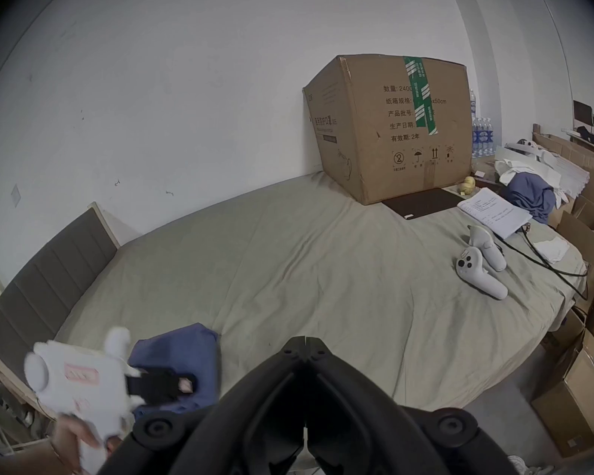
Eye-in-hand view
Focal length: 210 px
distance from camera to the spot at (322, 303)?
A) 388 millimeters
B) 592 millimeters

A) 388 millimeters

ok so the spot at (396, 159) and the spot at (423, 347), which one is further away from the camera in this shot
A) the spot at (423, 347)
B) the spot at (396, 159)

B) the spot at (396, 159)

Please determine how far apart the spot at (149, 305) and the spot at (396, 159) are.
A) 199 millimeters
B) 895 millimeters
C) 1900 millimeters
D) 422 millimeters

B) 895 millimeters

